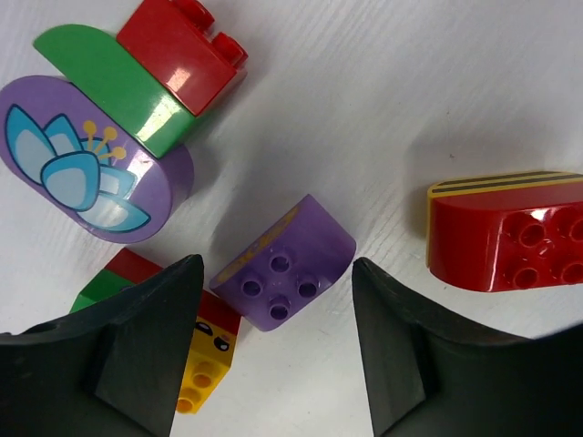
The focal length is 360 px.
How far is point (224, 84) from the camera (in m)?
0.10
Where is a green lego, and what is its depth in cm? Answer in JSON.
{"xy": [87, 55], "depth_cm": 10.0}
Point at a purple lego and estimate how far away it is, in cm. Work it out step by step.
Location: (304, 252)
Endpoints: (238, 312), (338, 223)
Span in the image = sqrt((338 - 238)^2 + (312 - 223)^2) = 134 px
Actual span: about 5.7 cm
Distance from the camera = focal length * actual span / span in the image = 360 * 5.7 / 134 = 15.3 cm
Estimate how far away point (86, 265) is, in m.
0.16
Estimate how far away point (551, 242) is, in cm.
11.8
